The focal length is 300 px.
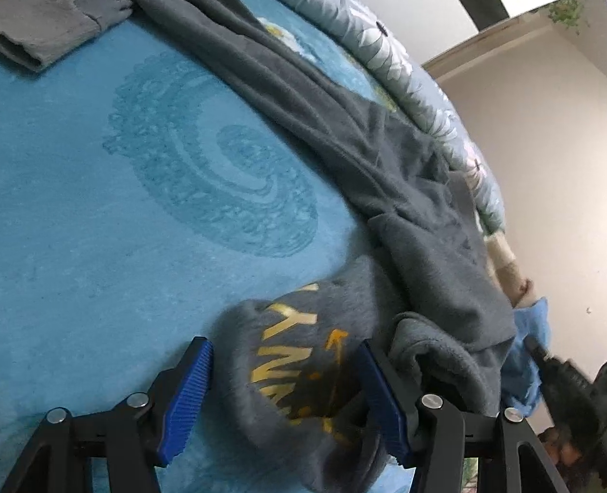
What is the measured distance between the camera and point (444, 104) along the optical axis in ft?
2.189

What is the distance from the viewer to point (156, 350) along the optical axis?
0.339 ft

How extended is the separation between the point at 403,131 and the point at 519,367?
1.197 feet

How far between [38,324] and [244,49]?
24.2 centimetres

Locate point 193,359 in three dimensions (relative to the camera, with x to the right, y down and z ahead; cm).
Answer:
(-3.8, 3.9, 9.2)

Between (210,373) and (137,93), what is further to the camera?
(137,93)

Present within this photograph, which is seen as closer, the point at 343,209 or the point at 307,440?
the point at 307,440

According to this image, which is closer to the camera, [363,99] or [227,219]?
[227,219]

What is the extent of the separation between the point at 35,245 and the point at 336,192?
212mm

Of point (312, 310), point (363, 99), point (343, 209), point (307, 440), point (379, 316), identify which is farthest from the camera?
point (363, 99)

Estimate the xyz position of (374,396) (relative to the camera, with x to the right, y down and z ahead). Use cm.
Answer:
(2.5, 5.1, 9.0)

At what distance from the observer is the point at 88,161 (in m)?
0.108

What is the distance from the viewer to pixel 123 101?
131 millimetres

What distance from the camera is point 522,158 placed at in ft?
6.245

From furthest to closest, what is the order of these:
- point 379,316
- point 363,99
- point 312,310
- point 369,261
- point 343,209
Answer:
point 363,99 → point 343,209 → point 369,261 → point 379,316 → point 312,310

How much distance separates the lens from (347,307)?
152 mm

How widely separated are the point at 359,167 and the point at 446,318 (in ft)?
0.445

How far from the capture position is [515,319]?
0.359m

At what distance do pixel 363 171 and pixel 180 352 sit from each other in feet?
0.634

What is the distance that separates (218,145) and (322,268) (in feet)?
0.337

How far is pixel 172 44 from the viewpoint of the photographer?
6.86 inches

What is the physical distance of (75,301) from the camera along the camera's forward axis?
87 millimetres

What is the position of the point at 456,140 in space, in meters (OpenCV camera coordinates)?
(0.388, -0.271, 0.645)
